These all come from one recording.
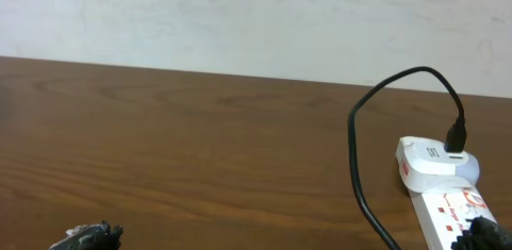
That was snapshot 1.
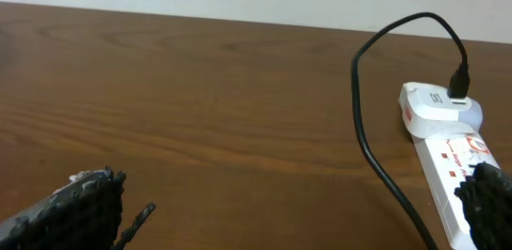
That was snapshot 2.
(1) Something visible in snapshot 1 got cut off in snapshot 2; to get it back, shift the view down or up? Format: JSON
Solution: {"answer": "up"}
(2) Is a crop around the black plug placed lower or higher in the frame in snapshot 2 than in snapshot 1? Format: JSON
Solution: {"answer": "higher"}
